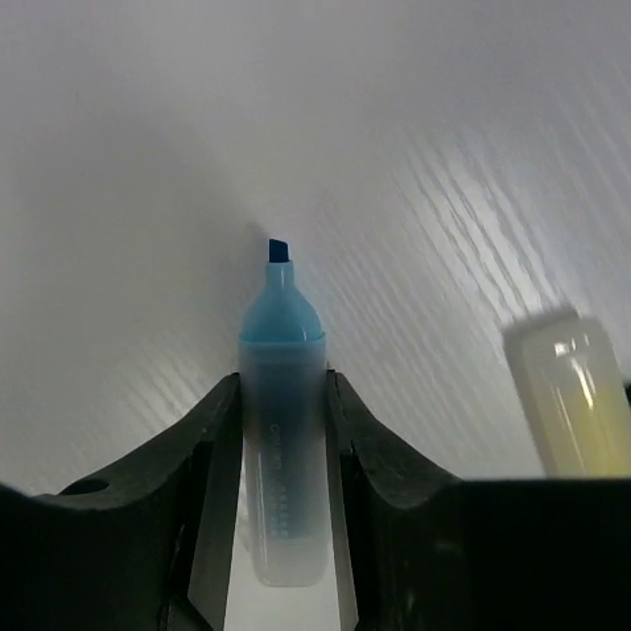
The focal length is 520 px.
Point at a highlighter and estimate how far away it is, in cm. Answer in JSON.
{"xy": [281, 337], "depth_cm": 13.3}
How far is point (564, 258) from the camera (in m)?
0.14
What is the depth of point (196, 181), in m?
0.14
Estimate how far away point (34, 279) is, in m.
0.15
